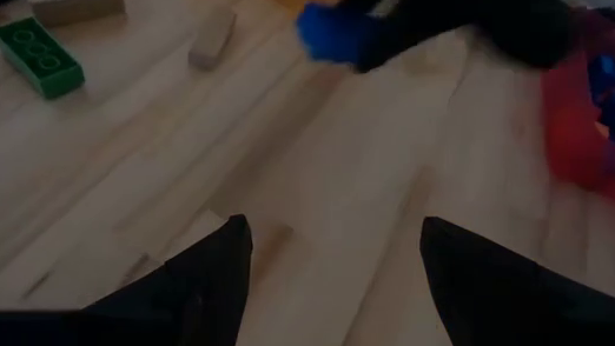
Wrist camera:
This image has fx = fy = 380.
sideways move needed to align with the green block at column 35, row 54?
left: 21.6 centimeters
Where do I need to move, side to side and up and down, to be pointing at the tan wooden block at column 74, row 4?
left: 21.1 centimeters; up: 8.0 centimeters
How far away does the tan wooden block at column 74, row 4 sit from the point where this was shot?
32.5 centimeters
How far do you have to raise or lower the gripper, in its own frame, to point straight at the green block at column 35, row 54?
up: 4.1 centimeters
